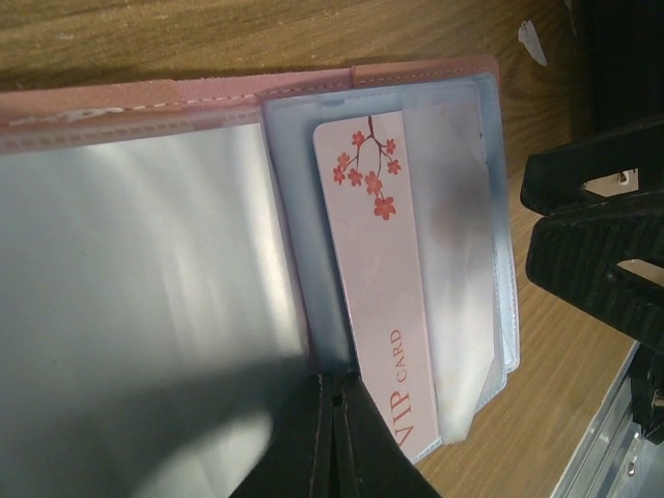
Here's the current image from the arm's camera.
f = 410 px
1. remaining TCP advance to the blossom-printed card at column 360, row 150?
18 mm
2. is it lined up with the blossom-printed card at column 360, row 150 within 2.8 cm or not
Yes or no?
no
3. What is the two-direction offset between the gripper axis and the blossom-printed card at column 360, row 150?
6 mm right; 54 mm up
